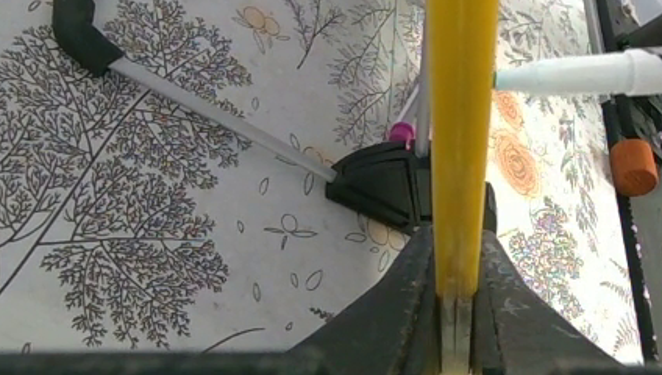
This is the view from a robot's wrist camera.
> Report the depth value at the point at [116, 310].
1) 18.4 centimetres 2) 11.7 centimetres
1) 18.4 centimetres
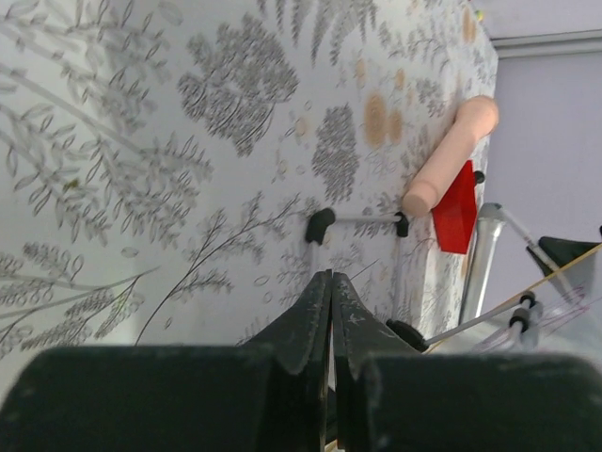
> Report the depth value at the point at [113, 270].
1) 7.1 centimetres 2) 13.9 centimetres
2) 13.9 centimetres
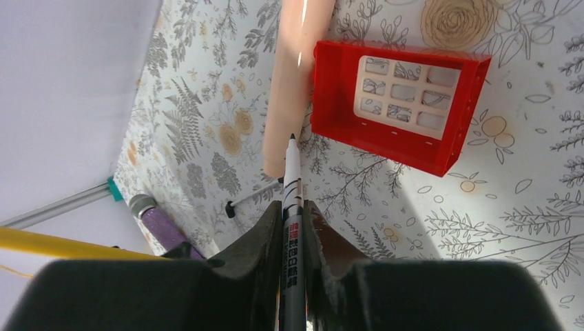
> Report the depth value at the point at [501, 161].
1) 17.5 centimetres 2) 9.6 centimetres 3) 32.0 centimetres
1) 17.5 centimetres
